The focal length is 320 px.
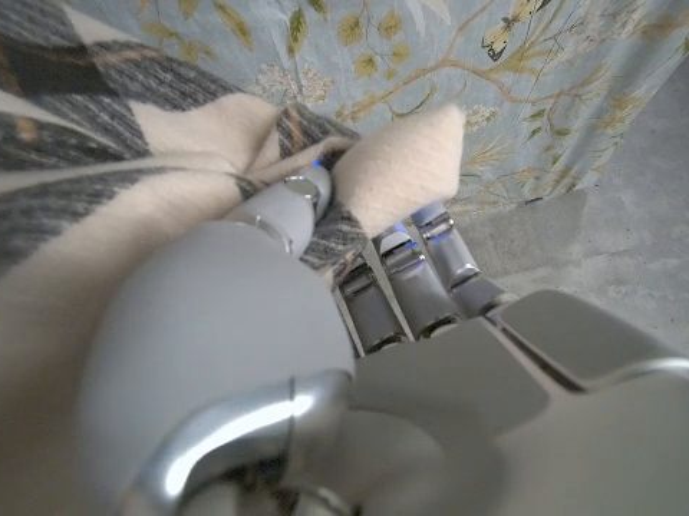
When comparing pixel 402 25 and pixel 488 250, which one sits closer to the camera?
pixel 402 25

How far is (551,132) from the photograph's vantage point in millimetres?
581

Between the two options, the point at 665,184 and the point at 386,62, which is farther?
the point at 665,184

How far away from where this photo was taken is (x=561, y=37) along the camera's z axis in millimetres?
408

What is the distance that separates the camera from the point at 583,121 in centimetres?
56.2

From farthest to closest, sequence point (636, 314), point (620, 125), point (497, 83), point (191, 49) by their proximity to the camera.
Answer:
1. point (636, 314)
2. point (620, 125)
3. point (497, 83)
4. point (191, 49)

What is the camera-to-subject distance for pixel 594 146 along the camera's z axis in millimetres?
640

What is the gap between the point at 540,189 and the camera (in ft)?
2.55

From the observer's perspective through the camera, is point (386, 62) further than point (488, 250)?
No

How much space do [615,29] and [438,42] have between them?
241 mm

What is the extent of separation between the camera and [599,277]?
77.1cm

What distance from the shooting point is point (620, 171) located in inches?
32.89

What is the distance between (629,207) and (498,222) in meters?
0.33

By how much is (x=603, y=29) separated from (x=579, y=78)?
75 millimetres

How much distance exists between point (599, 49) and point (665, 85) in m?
0.76

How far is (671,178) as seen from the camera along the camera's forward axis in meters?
0.80

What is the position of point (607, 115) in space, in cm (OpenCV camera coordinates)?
(47.8, -23.7, 55.4)

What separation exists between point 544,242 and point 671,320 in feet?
1.05

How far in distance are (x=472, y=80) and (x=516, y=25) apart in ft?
0.26

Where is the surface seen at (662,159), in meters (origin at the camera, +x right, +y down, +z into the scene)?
(0.866, -0.246, 0.821)

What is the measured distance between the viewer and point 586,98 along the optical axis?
0.51 m

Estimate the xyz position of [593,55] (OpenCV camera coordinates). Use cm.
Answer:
(35.3, -26.3, 43.6)

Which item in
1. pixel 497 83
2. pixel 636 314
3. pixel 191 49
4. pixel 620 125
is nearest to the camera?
pixel 191 49
